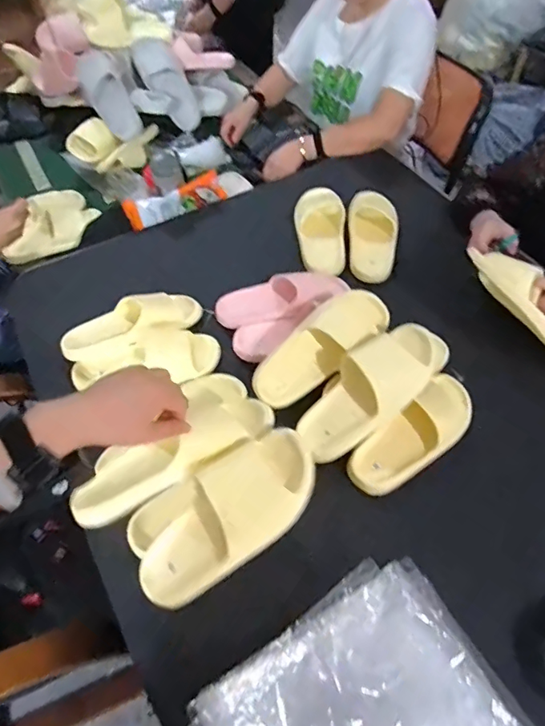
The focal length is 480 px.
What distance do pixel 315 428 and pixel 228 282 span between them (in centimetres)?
45.3

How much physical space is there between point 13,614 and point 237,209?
1.020 meters

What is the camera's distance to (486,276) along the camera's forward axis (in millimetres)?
826

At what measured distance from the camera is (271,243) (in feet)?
3.512

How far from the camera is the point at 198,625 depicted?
649 millimetres

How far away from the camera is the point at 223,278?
42.76 inches

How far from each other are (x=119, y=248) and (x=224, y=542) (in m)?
0.791

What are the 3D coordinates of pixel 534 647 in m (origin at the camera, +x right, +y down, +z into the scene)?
(0.324, 0.351, 0.597)

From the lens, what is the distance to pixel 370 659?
0.578 metres

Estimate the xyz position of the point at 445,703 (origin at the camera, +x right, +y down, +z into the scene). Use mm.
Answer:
(197, 390, 553)

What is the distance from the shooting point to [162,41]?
1.420m

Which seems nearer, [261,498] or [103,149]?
[261,498]

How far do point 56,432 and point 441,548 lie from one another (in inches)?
21.42

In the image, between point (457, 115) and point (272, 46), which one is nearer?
point (272, 46)

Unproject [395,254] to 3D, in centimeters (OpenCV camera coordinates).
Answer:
(25.6, -22.6, 100.9)

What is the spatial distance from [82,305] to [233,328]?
0.410m

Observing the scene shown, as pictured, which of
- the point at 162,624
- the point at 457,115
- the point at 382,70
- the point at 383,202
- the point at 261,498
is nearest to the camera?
the point at 261,498

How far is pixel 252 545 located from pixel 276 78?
1472mm

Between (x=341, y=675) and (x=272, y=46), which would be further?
(x=272, y=46)

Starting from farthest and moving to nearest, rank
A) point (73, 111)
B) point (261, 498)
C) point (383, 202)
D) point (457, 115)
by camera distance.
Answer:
point (457, 115), point (73, 111), point (383, 202), point (261, 498)

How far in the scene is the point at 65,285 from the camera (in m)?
1.106

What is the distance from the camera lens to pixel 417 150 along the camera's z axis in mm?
1574

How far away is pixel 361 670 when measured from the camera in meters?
0.574
